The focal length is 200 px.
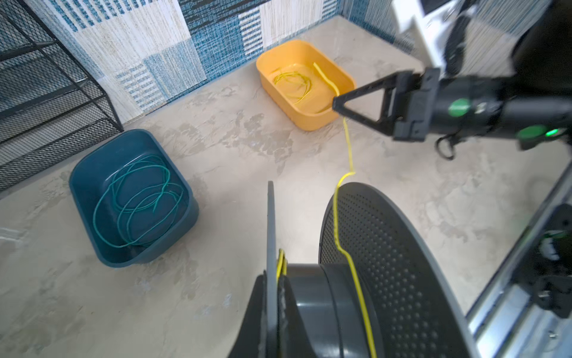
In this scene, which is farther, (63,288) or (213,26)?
(213,26)

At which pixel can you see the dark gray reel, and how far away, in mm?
(402,263), 93 mm

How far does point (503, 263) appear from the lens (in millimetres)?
341

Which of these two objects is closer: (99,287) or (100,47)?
(99,287)

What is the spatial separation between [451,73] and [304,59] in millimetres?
415

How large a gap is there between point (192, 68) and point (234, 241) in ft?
1.50

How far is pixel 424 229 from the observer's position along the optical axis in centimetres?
37.1

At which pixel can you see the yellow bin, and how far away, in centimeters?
[309, 122], 44.1 centimeters

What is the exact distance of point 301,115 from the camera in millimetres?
432

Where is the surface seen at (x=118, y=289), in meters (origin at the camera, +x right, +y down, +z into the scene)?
(-0.268, 0.189, 0.346)

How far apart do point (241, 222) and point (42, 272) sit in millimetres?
367

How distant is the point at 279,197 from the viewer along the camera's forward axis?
0.41m

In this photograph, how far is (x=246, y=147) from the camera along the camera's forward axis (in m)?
0.47

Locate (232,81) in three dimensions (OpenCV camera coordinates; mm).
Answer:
(-120, -244, 575)

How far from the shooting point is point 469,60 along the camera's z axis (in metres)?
0.54

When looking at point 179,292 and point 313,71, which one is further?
point 313,71

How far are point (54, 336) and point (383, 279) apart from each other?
500 millimetres

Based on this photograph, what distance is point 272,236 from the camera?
9.6 cm

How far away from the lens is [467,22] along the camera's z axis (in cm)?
19.8
